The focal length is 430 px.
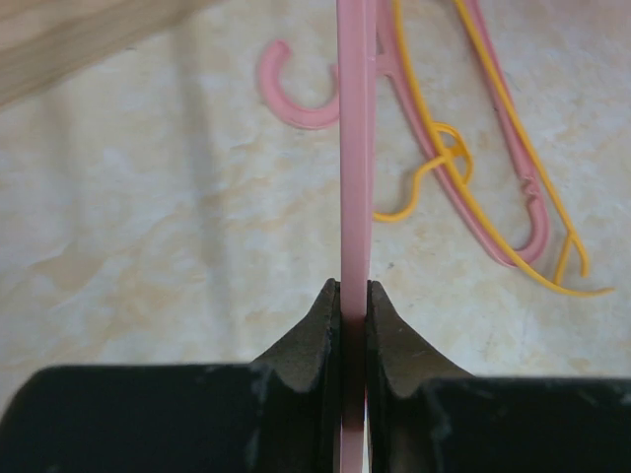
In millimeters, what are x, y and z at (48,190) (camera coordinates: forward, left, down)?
(291, 172, -30)

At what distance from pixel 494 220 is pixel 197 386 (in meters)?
0.390

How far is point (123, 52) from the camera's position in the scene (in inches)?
12.30

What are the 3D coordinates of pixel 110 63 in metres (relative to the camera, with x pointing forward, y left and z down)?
(0.310, 0.142, -0.121)

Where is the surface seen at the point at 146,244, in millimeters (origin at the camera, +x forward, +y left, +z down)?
(303, 115, 6)

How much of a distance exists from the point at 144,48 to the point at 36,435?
33.6cm

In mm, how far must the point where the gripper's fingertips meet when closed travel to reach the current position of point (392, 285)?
207

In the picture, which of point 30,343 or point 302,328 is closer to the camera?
point 302,328

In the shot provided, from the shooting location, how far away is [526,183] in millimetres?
396

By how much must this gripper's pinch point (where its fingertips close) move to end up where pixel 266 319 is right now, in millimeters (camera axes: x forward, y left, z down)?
(170, 49, 42)

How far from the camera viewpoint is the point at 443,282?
1.184 ft

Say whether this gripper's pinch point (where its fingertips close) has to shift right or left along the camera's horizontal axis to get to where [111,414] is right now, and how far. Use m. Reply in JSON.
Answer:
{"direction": "left", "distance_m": 0.029}

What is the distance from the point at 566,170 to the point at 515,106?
91 millimetres

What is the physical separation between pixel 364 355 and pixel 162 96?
0.274 m

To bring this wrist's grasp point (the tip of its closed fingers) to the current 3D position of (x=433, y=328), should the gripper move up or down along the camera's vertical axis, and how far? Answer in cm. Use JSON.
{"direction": "down", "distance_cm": 5.9}

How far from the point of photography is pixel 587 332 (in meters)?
0.398

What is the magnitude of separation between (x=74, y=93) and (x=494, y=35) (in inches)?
14.58

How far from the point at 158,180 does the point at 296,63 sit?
14.3 centimetres

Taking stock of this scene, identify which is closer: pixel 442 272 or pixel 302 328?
pixel 302 328

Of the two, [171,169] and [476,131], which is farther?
[476,131]

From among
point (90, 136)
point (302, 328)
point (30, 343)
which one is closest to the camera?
point (302, 328)

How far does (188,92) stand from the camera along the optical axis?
32.1cm

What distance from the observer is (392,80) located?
367mm

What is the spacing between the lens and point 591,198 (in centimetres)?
41.8

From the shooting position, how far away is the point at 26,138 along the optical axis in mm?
291

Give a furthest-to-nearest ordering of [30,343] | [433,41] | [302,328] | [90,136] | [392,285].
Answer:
[433,41]
[392,285]
[90,136]
[30,343]
[302,328]

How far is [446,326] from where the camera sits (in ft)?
1.171
